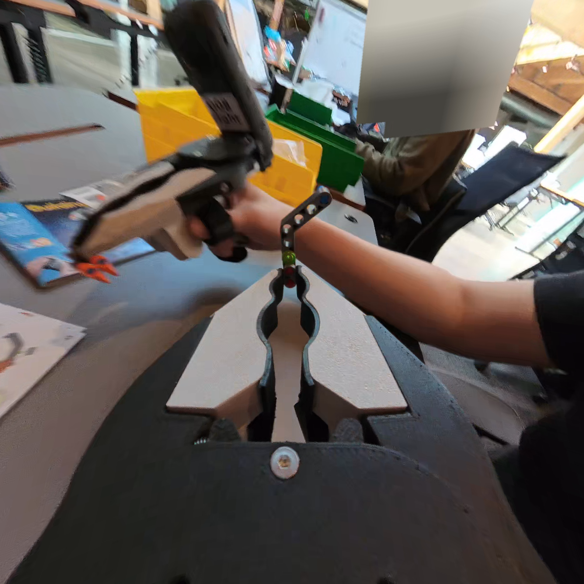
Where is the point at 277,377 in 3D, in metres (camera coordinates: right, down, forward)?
(-0.014, 0.080, 0.231)

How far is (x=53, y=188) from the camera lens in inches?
11.74

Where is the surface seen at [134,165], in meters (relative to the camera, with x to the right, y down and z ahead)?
(-0.259, -0.209, 0.402)

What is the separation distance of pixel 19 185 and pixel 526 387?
2.301m

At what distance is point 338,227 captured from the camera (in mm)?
522

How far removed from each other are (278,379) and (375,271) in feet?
0.531

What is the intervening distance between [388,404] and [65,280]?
283mm

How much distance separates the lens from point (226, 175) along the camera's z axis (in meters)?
0.178

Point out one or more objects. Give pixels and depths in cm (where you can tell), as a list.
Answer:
- seated person (411, 164): 80.8 cm
- green bin (321, 138)

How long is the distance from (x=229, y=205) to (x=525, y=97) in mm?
7419

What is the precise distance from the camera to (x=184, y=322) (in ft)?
0.771

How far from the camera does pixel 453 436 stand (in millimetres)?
58

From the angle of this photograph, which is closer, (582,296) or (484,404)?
(582,296)

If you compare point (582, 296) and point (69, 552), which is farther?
point (582, 296)

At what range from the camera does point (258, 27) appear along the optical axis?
3.577ft

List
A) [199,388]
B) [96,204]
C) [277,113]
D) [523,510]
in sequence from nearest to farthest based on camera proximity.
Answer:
[199,388] < [523,510] < [96,204] < [277,113]

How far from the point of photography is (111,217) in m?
0.152

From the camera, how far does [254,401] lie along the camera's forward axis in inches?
2.78
